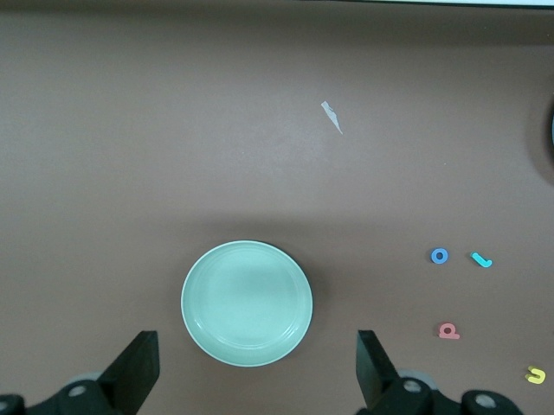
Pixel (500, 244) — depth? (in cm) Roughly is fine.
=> The camera sees pixel (500, 244) at a depth of 51 cm.
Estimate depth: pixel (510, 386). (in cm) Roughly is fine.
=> The camera sees pixel (510, 386) at a depth of 53 cm.
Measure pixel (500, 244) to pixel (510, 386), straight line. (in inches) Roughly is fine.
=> The direct distance between pixel (500, 244) and pixel (510, 386) works out to 9 in.
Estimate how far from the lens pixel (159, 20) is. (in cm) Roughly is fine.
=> The distance from the camera to pixel (159, 20) is 49 cm.
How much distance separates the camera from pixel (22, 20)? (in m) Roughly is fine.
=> Pixel (22, 20) sits 0.49 m from the camera.
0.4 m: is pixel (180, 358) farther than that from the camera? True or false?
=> true
